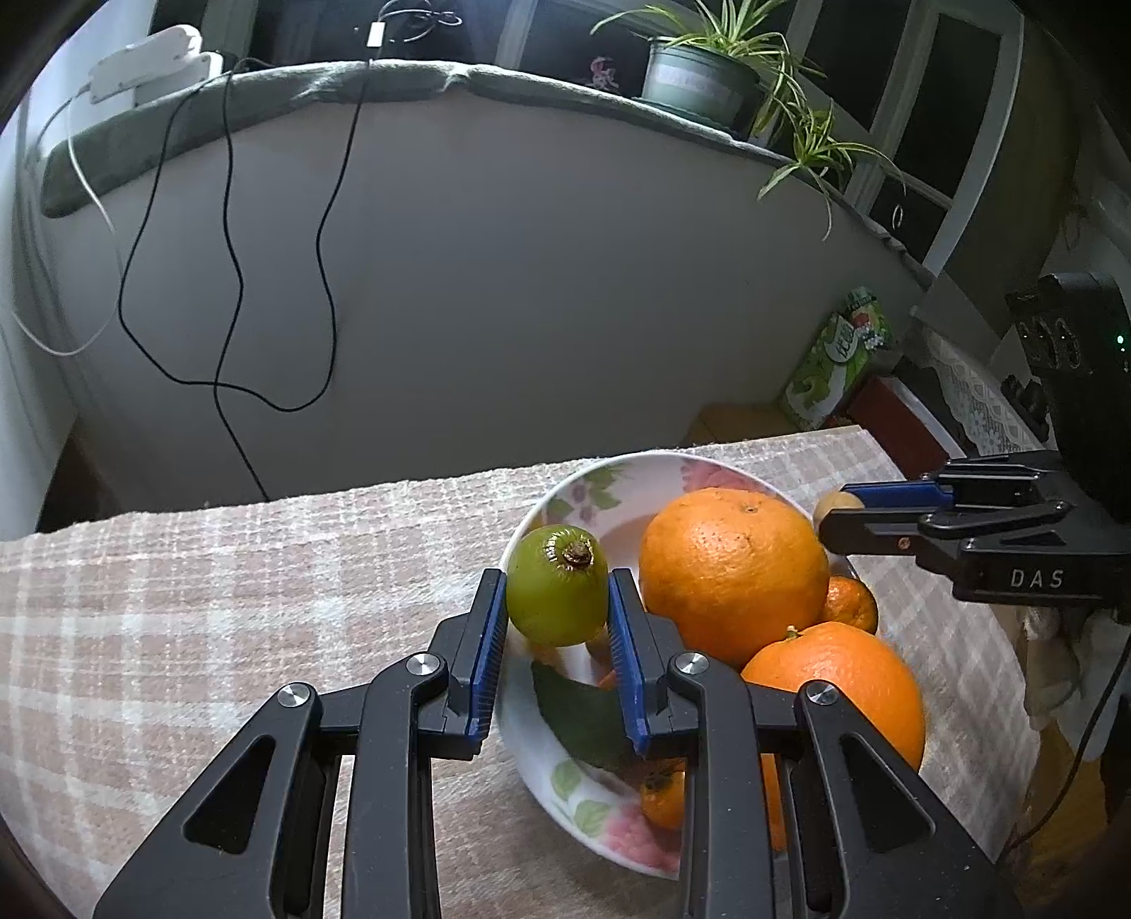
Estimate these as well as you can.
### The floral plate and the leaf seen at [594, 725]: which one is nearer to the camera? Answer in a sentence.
Of the floral plate and the leaf seen at [594, 725], the lower depth value goes to the leaf.

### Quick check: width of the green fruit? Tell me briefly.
The estimated width of the green fruit is 0.027 m.

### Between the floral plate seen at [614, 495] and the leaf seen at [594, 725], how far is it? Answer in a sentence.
Measured in 3D, the distance from the leaf seen at [594, 725] to the floral plate seen at [614, 495] is 0.097 m.

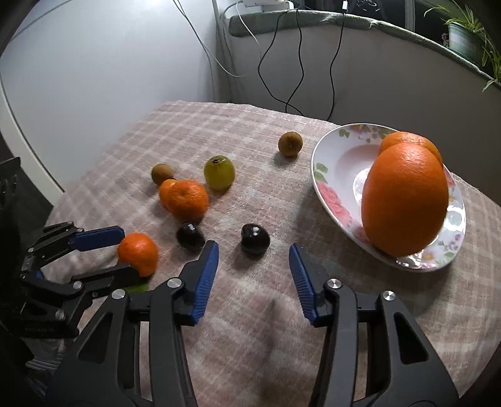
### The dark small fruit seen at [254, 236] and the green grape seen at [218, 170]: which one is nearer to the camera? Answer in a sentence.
Of the dark small fruit seen at [254, 236] and the green grape seen at [218, 170], the lower depth value goes to the dark small fruit.

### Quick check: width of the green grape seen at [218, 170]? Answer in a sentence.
The estimated width of the green grape seen at [218, 170] is 0.031 m.

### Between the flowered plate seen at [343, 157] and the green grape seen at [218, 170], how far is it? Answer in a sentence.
Measured in 3D, the distance from the green grape seen at [218, 170] to the flowered plate seen at [343, 157] is 0.129 m.

